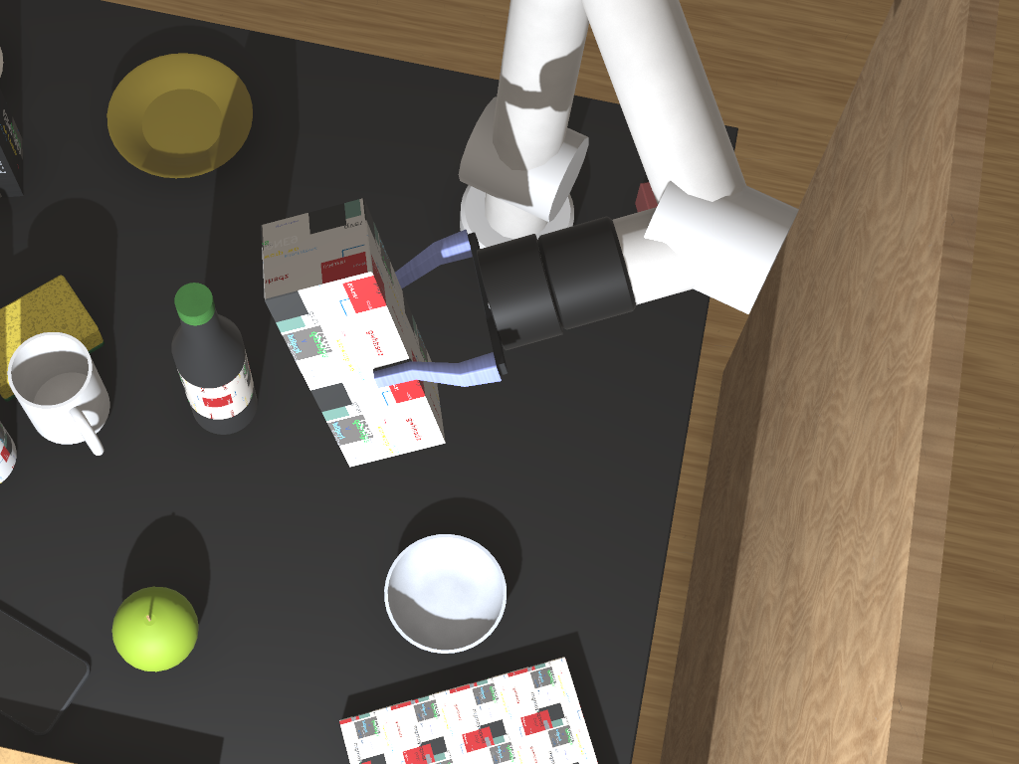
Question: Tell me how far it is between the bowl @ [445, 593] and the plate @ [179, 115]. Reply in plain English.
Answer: Looks like 0.55 m.

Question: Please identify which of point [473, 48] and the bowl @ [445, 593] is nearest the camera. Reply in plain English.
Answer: The bowl @ [445, 593] is closer.

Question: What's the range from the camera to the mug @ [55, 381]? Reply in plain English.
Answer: Roughly 1.52 m.

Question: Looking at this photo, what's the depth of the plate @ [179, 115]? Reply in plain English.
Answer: 1.63 m from the camera.

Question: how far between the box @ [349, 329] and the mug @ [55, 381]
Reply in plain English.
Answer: It comes to 0.48 m.

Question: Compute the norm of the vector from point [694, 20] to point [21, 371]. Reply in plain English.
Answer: Around 1.34 m.

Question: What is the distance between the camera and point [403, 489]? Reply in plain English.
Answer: Looks like 1.50 m.

